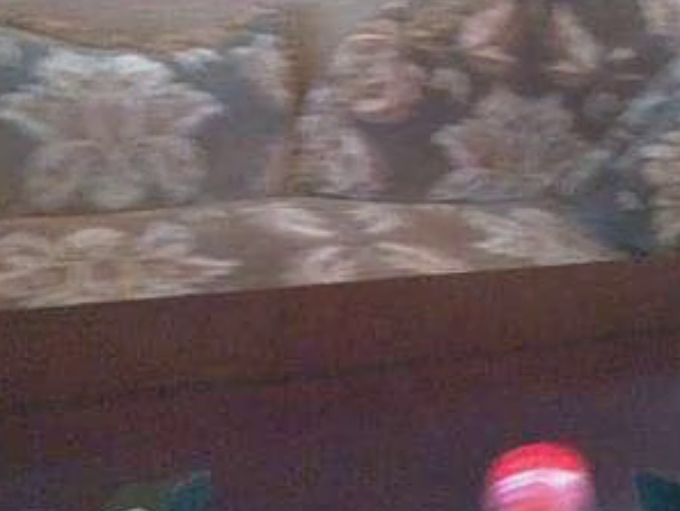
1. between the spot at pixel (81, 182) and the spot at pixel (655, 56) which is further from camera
The spot at pixel (655, 56).
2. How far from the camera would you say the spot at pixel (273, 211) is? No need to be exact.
1.4 m.
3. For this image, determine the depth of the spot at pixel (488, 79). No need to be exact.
1.4 m.
